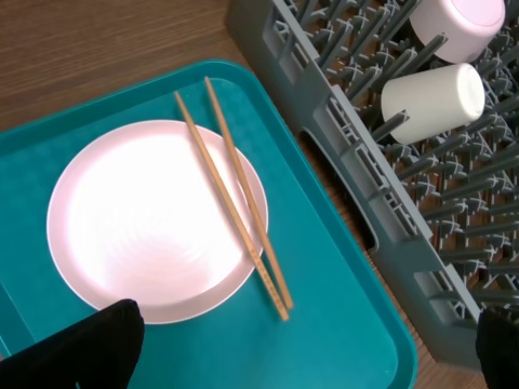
Euclidean distance to the plate near 145,244 from fingertips ... 10.8 in
jaw tip to the grey dish rack near 506,205 distance ... 16.4 in
